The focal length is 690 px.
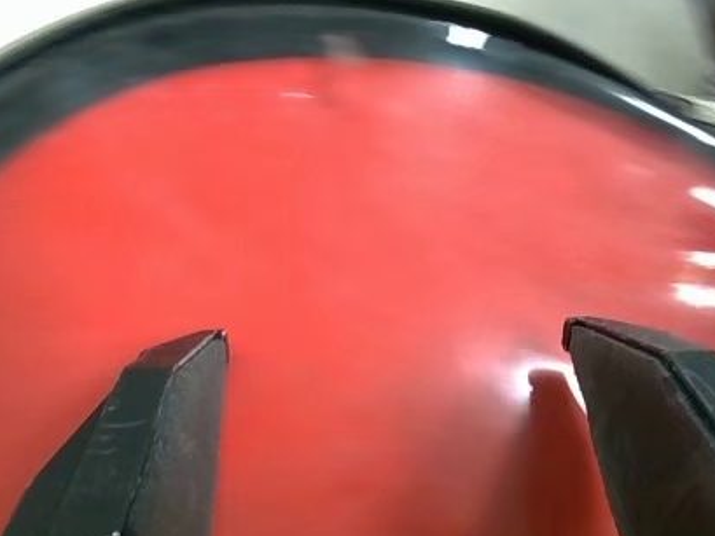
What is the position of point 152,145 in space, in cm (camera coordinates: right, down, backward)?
(-3.9, -2.4, -13.1)

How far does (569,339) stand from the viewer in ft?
0.386

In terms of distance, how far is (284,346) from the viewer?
0.114 m

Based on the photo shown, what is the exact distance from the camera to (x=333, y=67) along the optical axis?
147 millimetres

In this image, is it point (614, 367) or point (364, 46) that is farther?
point (364, 46)

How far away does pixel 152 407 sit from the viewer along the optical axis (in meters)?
0.073

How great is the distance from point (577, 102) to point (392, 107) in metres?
0.041

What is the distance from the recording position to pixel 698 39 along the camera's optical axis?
17.1 cm

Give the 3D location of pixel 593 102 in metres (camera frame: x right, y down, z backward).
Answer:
(0.052, -0.036, -0.153)

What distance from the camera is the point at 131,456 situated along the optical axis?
0.066 meters

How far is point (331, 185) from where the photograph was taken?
0.136m

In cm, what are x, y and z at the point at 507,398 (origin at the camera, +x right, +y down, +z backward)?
(2.5, 2.2, -11.5)

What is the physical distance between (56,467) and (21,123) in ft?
0.267

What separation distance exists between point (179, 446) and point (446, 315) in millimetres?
60

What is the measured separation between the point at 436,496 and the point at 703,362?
0.148 feet

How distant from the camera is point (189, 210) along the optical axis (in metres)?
0.126

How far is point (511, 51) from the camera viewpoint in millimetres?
155

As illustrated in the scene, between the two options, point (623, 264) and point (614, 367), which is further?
point (623, 264)

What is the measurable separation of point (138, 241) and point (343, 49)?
0.203 feet

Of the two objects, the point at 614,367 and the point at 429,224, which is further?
the point at 429,224
